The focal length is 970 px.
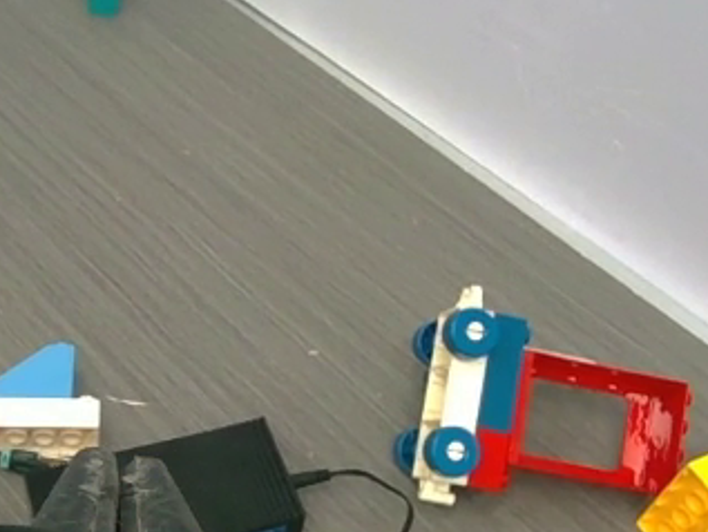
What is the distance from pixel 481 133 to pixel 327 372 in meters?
0.259

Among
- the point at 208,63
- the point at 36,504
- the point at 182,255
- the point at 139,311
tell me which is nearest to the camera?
the point at 36,504

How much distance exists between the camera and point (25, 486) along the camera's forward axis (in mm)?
510

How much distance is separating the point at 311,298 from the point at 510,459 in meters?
0.176

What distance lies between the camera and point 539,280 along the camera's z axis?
2.286 feet

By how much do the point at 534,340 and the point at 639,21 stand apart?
20.5 centimetres

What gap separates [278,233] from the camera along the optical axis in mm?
682

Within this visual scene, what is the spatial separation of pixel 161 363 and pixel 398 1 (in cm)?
35.4

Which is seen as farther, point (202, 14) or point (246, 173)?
point (202, 14)

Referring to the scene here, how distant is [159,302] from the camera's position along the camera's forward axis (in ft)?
2.033

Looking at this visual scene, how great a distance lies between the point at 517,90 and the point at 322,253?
0.611 feet

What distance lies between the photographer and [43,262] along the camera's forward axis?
62.6cm

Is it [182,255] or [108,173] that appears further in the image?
[108,173]

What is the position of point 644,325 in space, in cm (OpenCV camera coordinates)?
(18.4, 4.1, 68.5)

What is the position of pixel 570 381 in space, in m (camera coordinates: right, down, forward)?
(0.119, 0.067, 0.587)

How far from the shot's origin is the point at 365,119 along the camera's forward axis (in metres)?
0.785

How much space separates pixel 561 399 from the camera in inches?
24.52

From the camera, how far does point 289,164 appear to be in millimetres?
734

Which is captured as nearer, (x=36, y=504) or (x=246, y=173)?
(x=36, y=504)

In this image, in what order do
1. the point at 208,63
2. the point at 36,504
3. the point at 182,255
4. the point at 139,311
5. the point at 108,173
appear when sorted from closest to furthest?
1. the point at 36,504
2. the point at 139,311
3. the point at 182,255
4. the point at 108,173
5. the point at 208,63

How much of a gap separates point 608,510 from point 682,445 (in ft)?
0.174

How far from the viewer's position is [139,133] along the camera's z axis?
730mm

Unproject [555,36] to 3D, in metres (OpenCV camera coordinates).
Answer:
(0.127, -0.150, 0.702)
